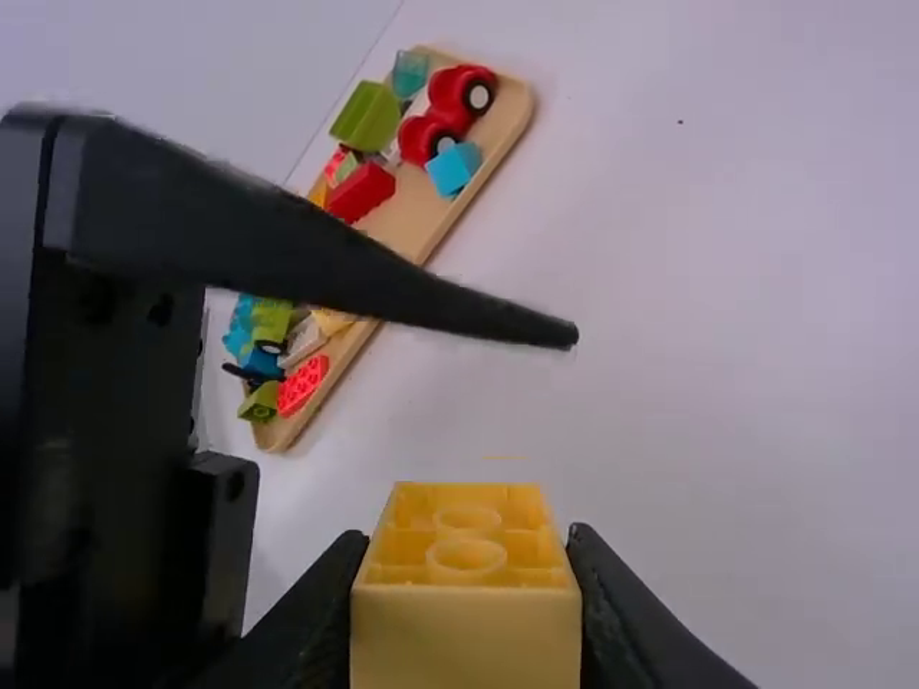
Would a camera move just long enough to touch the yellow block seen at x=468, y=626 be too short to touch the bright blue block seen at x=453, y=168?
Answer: yes
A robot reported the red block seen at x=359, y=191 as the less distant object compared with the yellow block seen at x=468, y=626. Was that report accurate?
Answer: no
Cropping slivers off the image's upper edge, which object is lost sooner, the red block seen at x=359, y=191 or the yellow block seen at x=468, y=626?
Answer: the red block
